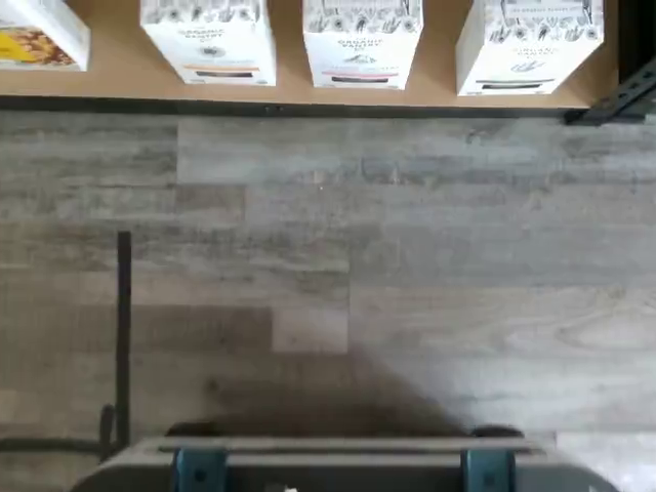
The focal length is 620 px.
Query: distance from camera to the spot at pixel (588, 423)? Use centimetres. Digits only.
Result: 85.4
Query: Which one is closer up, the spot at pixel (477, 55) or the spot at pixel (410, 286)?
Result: spot at pixel (477, 55)
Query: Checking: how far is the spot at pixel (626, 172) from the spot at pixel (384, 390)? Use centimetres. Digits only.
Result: 45.4
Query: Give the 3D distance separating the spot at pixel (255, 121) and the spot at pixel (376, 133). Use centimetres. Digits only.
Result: 17.4
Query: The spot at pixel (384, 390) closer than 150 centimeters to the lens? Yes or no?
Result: Yes
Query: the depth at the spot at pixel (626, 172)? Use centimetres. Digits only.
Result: 87.0
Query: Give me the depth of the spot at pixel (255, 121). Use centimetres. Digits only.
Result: 88.6
